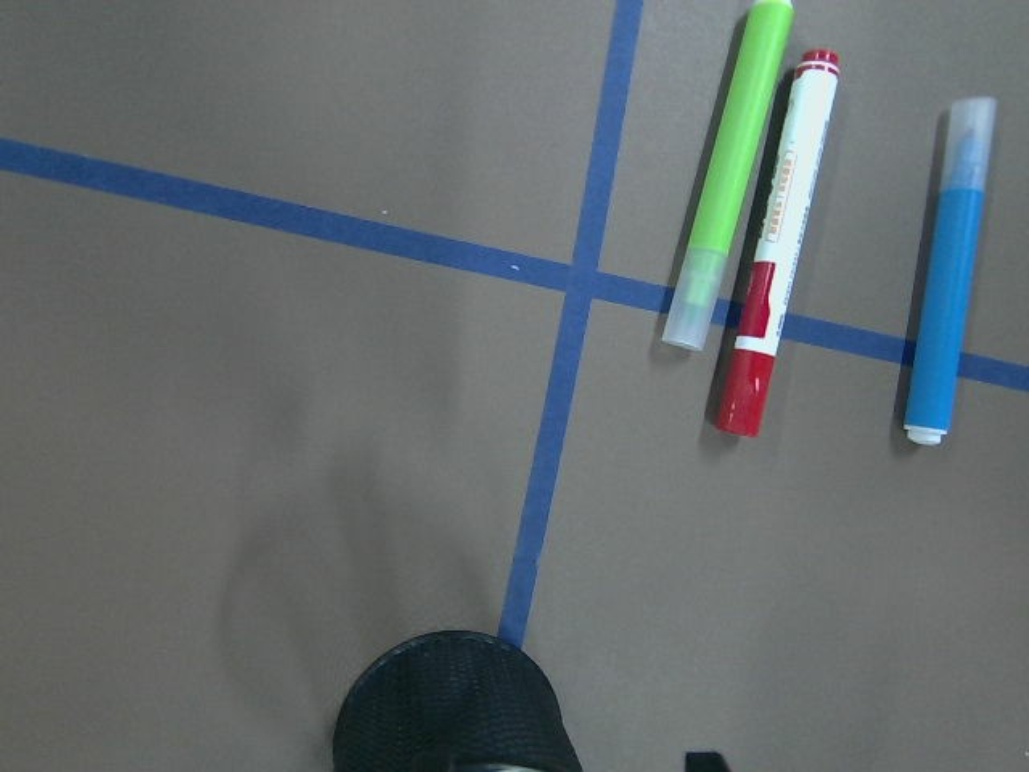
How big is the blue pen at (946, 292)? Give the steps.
Actual span ≈ 13.5 cm
Endpoints: (924, 444), (975, 99)
Span in pixels = sqrt((975 - 924)^2 + (444 - 99)^2) = 349 px
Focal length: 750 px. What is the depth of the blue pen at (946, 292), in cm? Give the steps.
Distance = focal length * actual span / span in pixels = 750 * 13.5 / 349 = 29.0 cm
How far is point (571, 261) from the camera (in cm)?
27.3
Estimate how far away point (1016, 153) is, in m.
0.301
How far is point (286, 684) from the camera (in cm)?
26.2
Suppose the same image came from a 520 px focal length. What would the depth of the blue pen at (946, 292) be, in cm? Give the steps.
Distance = focal length * actual span / span in pixels = 520 * 13.5 / 349 = 20.1 cm
